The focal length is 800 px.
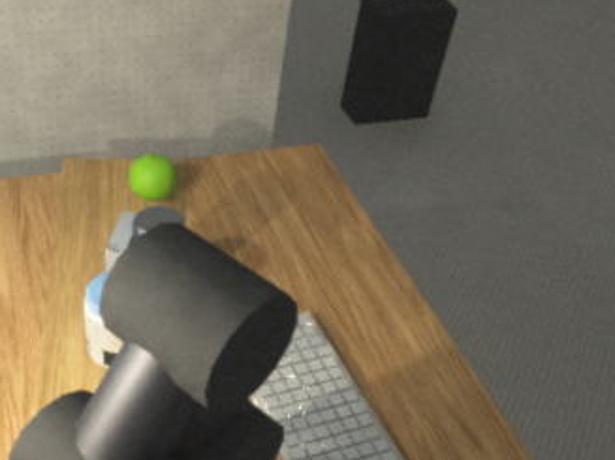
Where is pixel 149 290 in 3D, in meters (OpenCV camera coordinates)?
(-0.113, 0.043, 0.562)

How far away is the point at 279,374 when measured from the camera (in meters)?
0.964

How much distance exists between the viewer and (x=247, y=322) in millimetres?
542

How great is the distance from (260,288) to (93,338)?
0.433 meters

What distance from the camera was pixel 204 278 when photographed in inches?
22.03

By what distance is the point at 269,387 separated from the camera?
94.5 centimetres

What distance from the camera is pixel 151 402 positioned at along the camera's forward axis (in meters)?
0.575

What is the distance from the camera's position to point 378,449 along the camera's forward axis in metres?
0.898

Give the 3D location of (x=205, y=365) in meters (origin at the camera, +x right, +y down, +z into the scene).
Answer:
(-0.069, 0.092, 0.535)

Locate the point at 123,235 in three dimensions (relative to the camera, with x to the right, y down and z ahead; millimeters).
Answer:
(-243, 7, 1042)

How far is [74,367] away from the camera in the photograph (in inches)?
37.14

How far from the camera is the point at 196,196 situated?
4.106 ft

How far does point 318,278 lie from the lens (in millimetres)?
1139
